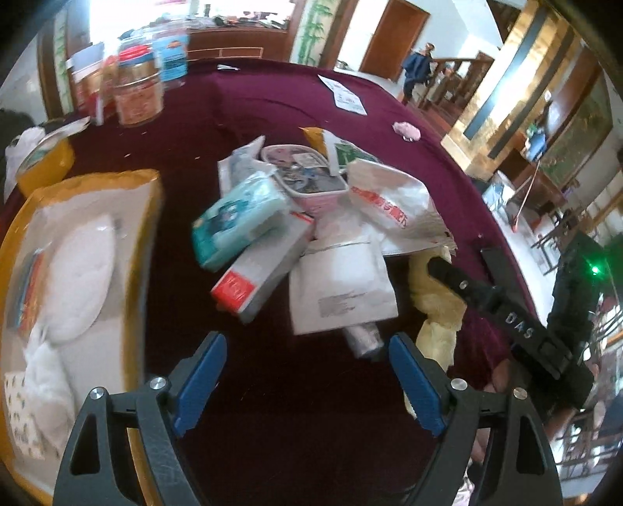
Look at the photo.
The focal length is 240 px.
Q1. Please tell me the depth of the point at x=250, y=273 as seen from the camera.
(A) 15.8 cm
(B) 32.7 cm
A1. (A) 15.8 cm

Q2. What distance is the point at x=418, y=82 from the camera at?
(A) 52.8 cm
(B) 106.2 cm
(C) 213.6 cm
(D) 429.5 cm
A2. (C) 213.6 cm

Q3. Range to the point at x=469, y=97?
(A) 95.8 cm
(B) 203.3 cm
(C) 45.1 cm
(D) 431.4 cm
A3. (B) 203.3 cm

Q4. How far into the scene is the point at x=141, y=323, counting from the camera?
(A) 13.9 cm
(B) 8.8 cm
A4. (A) 13.9 cm

